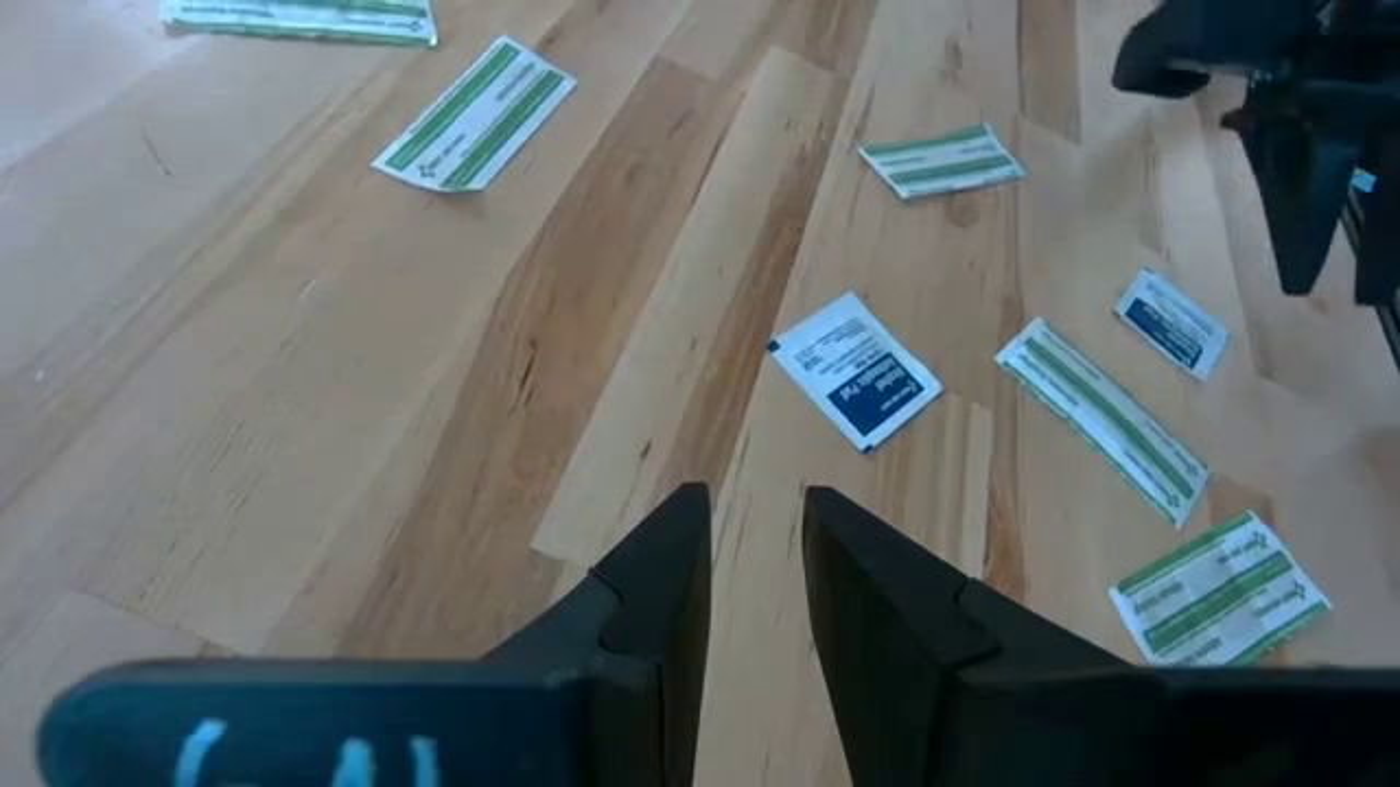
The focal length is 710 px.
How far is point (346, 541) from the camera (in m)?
0.174
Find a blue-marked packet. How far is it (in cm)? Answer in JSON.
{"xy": [867, 383], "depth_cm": 25.0}
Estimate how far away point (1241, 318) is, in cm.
34.2
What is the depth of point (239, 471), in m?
0.175
